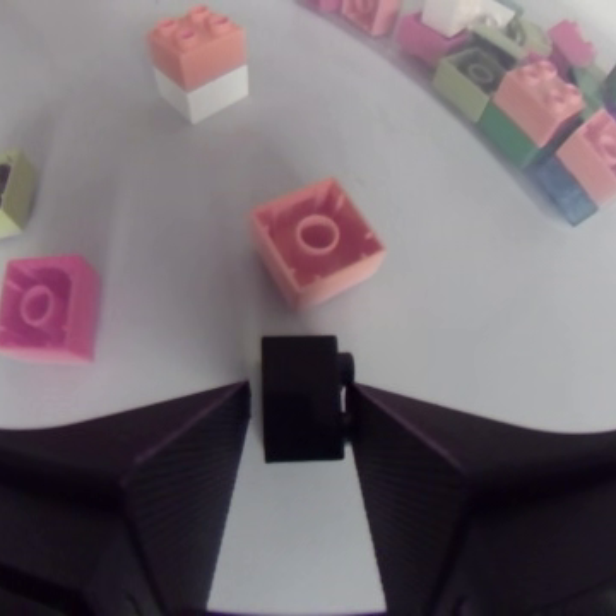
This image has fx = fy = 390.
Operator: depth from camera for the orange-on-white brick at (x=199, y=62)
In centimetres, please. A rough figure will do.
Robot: 13
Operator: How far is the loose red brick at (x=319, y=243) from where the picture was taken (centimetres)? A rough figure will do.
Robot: 12
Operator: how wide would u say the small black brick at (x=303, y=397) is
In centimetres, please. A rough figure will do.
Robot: 2
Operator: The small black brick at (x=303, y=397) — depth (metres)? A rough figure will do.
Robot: 0.10
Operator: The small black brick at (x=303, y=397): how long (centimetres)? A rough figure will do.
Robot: 3
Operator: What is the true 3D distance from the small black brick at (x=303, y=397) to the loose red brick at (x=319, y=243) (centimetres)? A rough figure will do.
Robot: 5
